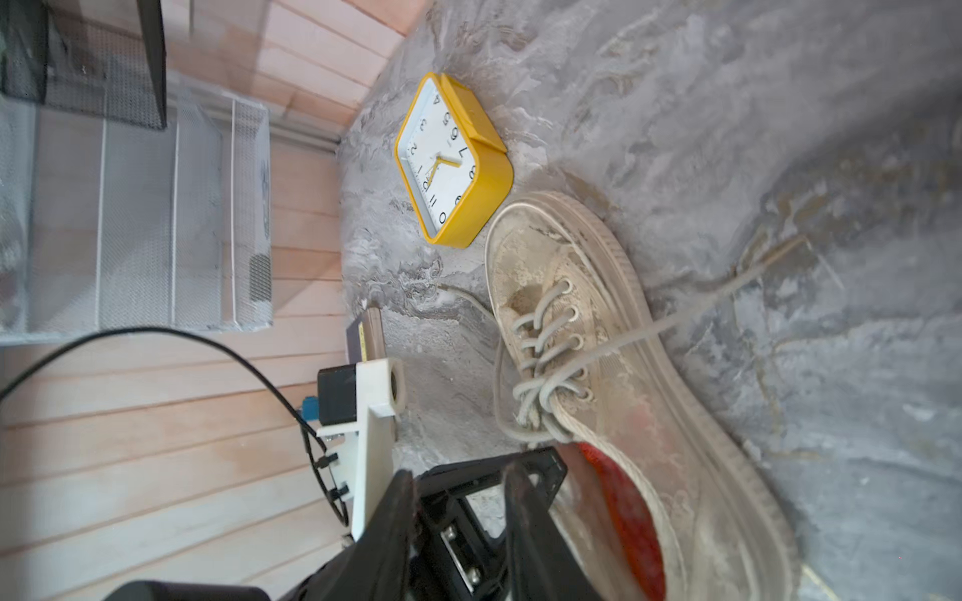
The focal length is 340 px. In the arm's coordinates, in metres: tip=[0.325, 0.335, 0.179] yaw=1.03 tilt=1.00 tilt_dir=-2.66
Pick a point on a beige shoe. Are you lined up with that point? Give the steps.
Beige shoe: pixel (603, 391)
Going straight down, the gripper lands at: (671, 400)
Offset right in the picture: about -0.026 m
Offset up in the picture: about 0.003 m
Picture right, in the arm's axes = (cos(yaw), sin(yaw)) = (cos(1.03), sin(1.03)) = (0.515, 0.857)
Picture up, in the arm's axes = (-sin(yaw), cos(yaw)) = (-0.857, 0.515)
Move = offset right * picture right + offset up * picture up = -0.026 * (0.515, 0.857) + 0.003 * (-0.857, 0.515) = (-0.016, -0.021) m
Goal = tip + move = (0.325, 0.335) + (-0.016, -0.021) = (0.309, 0.314) m
Length of the move = sqrt((-0.016)^2 + (-0.021)^2) = 0.026 m
Lined up (within 0.02 m)? 0.026 >= 0.02, so no
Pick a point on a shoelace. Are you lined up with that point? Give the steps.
Shoelace: pixel (542, 428)
Going straight down, the gripper lands at: (671, 400)
Offset right in the picture: about -0.047 m
Offset up in the picture: about -0.018 m
Picture right, in the arm's axes = (cos(yaw), sin(yaw)) = (cos(1.03), sin(1.03)) = (0.515, 0.857)
Picture up, in the arm's axes = (-sin(yaw), cos(yaw)) = (-0.857, 0.515)
Move = offset right * picture right + offset up * picture up = -0.047 * (0.515, 0.857) + (-0.018) * (-0.857, 0.515) = (-0.009, -0.050) m
Goal = tip + move = (0.325, 0.335) + (-0.009, -0.050) = (0.316, 0.285) m
Length of the move = sqrt((-0.009)^2 + (-0.050)^2) = 0.051 m
Lined up (within 0.02 m)? 0.051 >= 0.02, so no
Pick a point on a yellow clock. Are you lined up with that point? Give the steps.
Yellow clock: pixel (449, 148)
Going straight down, the gripper lands at: (671, 400)
Offset right in the picture: about -0.198 m
Offset up in the picture: about 0.184 m
Picture right, in the arm's axes = (cos(yaw), sin(yaw)) = (cos(1.03), sin(1.03)) = (0.515, 0.857)
Picture up, in the arm's axes = (-sin(yaw), cos(yaw)) = (-0.857, 0.515)
Move = offset right * picture right + offset up * picture up = -0.198 * (0.515, 0.857) + 0.184 * (-0.857, 0.515) = (-0.260, -0.075) m
Goal = tip + move = (0.325, 0.335) + (-0.260, -0.075) = (0.065, 0.260) m
Length of the move = sqrt((-0.260)^2 + (-0.075)^2) = 0.271 m
Lined up (within 0.02 m)? 0.271 >= 0.02, so no
